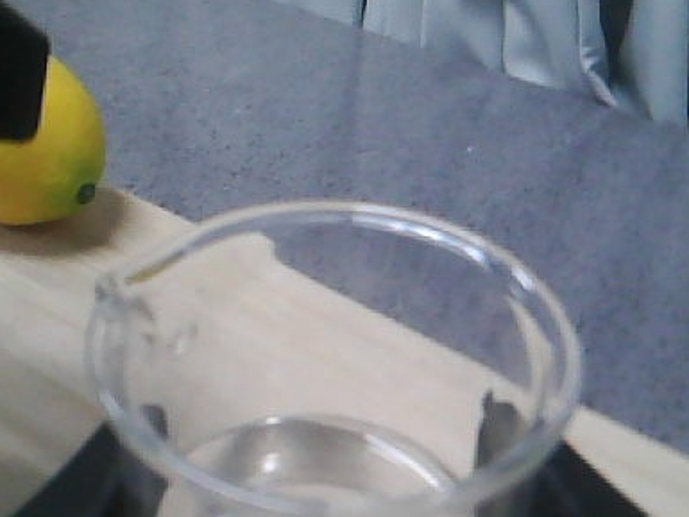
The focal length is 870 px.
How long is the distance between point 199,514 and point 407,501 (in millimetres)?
23

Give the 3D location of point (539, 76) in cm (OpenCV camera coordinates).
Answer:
(13.3, -12.4, 59.6)

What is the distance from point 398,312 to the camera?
137mm

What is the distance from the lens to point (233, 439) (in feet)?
0.431

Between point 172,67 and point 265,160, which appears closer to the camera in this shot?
point 265,160

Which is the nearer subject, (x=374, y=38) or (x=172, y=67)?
(x=172, y=67)

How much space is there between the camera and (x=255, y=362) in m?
0.131

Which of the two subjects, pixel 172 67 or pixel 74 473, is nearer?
pixel 74 473

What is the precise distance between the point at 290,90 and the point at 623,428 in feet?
1.073

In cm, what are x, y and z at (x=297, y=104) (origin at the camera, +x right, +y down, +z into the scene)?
(-2.8, -9.1, 51.6)

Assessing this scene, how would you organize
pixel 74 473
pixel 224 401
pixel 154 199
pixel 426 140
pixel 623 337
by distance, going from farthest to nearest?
pixel 426 140 > pixel 154 199 > pixel 623 337 > pixel 224 401 > pixel 74 473

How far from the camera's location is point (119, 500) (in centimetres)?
8.9

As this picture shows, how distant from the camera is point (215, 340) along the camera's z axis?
125 millimetres

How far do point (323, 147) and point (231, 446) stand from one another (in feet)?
1.144

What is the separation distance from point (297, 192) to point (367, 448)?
28.6 cm

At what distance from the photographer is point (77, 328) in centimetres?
27.8

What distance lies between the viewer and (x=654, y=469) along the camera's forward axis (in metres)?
0.258

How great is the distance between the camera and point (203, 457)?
125 millimetres

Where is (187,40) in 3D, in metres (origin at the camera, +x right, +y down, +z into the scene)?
(-0.107, -0.148, 0.590)

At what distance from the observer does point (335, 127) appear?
492 mm

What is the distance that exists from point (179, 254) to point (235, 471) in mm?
34

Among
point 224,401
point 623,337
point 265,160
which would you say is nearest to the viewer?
point 224,401

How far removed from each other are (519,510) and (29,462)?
6.88 inches
